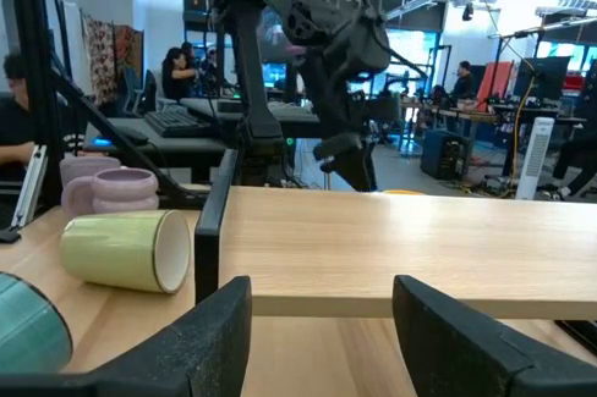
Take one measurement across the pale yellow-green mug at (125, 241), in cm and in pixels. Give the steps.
Physical span ≈ 8.3 cm
Edges: (125, 213), (125, 287)
Span in the image = 287 − 213 = 74 px
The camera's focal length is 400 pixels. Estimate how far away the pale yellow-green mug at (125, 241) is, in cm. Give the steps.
Distance from the camera = focal length × physical span / span in the image = 400 × 8.3 / 74 = 44.9 cm
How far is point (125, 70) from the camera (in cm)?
441.2
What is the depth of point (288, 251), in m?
0.240
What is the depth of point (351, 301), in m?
0.204
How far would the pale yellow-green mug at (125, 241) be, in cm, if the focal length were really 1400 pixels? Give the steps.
Distance from the camera = focal length × physical span / span in the image = 1400 × 8.3 / 74 = 157.0 cm
